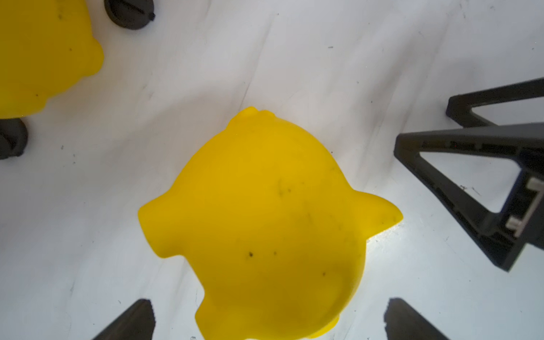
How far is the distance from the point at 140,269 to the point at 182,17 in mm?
188

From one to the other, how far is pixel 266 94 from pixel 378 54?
0.092 meters

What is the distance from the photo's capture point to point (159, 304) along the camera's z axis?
7.77 inches

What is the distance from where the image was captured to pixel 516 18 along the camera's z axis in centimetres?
19.5

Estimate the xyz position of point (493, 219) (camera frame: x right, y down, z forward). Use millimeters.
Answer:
(103, 22, 113)

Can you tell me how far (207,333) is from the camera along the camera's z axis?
121 millimetres

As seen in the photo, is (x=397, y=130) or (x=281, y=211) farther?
(x=397, y=130)

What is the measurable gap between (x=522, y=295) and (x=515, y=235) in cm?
16.9

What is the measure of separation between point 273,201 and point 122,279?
0.162m

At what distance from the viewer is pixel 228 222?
4.57 inches

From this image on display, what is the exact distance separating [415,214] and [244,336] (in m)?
0.160

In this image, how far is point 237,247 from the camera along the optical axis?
11.6 cm

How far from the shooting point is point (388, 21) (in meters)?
0.192

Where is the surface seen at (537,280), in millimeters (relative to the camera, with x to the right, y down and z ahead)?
(226, 88, 206)

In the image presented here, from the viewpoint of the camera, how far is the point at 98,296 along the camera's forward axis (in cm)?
19.6

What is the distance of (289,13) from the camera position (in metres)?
0.190

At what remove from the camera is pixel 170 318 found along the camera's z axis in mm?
198

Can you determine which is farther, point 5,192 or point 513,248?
point 5,192

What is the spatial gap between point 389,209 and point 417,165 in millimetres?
33

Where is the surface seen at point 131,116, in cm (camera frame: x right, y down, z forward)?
(-10.9, -3.9, 19.0)
